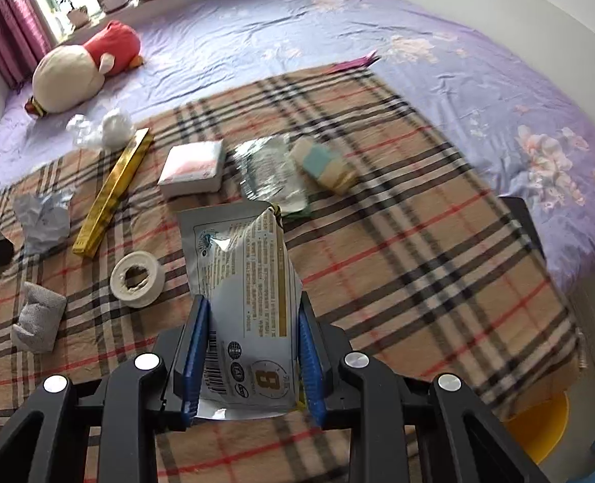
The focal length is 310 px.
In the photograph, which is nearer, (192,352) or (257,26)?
(192,352)

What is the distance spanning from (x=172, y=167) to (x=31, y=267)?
0.575 feet

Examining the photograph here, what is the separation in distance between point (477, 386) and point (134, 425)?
176 mm

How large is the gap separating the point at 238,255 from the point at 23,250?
0.918ft

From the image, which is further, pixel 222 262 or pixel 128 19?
pixel 128 19

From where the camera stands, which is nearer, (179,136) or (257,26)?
(179,136)

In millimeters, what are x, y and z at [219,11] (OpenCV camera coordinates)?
(-353, -1162, 1234)

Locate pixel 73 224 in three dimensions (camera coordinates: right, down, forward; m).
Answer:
(-0.214, -0.014, 0.245)

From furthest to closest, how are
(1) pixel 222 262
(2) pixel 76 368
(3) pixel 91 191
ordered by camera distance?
(3) pixel 91 191
(2) pixel 76 368
(1) pixel 222 262

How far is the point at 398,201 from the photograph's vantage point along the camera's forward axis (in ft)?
0.736

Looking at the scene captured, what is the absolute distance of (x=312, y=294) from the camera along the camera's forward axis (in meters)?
0.192

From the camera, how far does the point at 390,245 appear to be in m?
0.206

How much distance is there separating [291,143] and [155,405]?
24.3cm

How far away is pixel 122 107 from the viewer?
2.738ft

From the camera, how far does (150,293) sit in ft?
0.622

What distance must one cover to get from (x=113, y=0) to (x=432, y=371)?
6.482ft

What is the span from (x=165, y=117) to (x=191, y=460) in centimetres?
34.6

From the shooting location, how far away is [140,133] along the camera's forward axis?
0.961 feet

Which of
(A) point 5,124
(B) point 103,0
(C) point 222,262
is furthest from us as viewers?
(B) point 103,0

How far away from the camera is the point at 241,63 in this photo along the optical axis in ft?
2.936

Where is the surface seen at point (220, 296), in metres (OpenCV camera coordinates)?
(-0.028, 0.021, 0.113)

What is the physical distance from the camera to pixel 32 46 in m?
0.960

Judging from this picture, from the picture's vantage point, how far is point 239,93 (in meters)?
0.334
